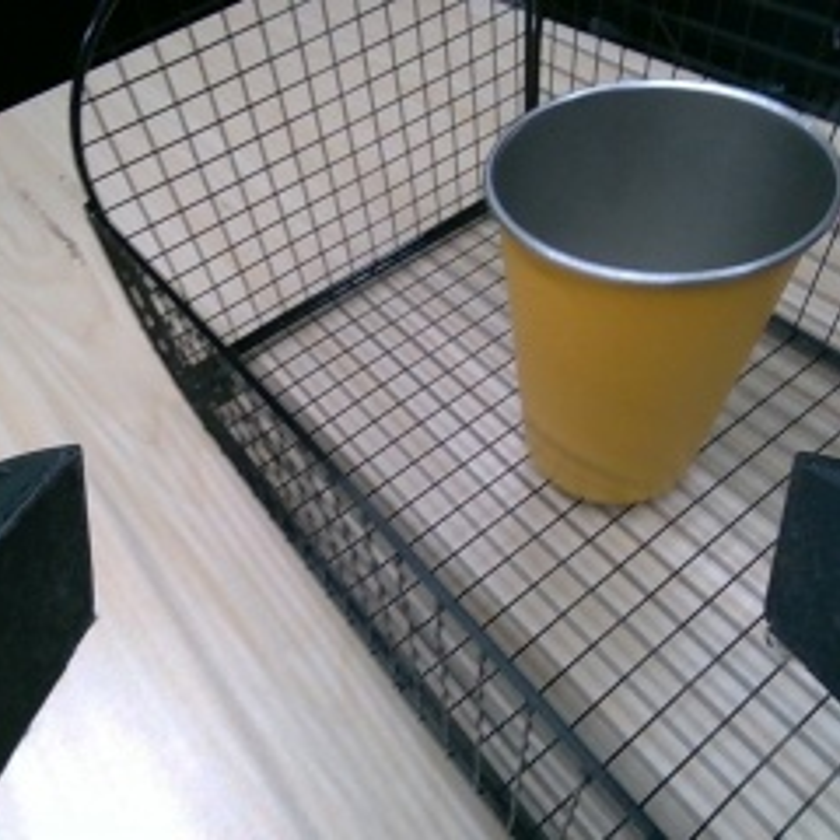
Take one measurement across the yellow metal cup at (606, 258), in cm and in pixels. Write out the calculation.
Actual size ≈ 7.7 cm
Endpoints: (488, 188), (750, 345)
Apparent size = √((750 − 488)² + (345 − 188)²) = 305 px
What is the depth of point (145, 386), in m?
0.341
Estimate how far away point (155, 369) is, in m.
0.346
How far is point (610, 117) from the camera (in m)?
0.222
